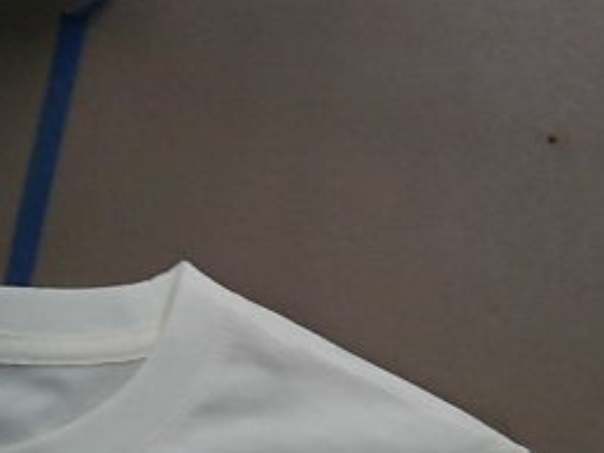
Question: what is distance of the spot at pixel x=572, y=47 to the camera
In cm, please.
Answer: 42.1 centimetres

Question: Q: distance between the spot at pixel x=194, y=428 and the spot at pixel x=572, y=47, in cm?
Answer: 20.2 centimetres

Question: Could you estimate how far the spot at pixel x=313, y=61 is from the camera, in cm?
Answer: 41.3 centimetres

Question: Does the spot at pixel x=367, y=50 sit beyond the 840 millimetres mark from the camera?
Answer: nope

